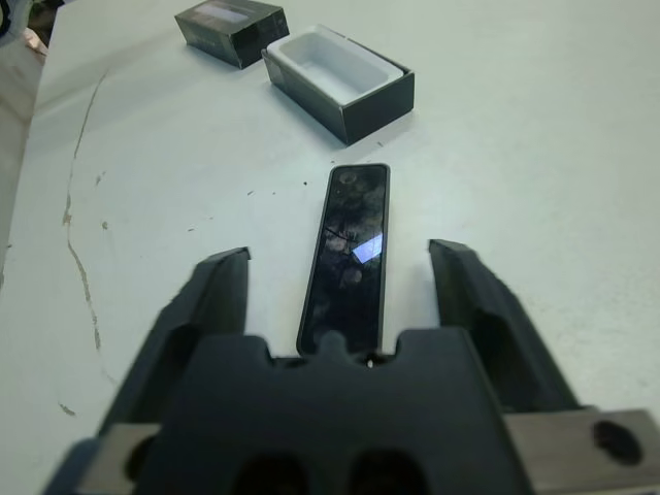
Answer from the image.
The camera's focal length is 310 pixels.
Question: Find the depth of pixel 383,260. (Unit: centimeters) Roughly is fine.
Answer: Approximately 11 centimeters.

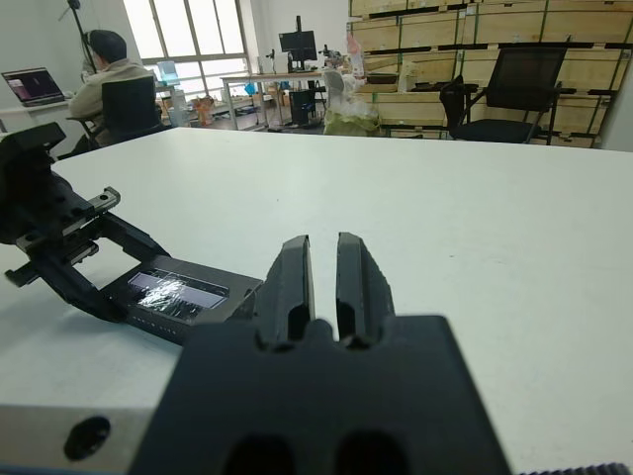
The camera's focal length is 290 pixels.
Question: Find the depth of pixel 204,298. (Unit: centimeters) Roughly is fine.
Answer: Approximately 21 centimeters.

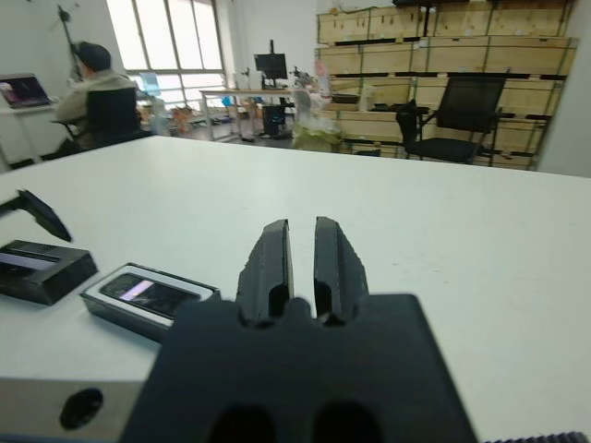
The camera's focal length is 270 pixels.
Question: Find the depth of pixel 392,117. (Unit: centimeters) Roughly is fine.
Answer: Approximately 230 centimeters.

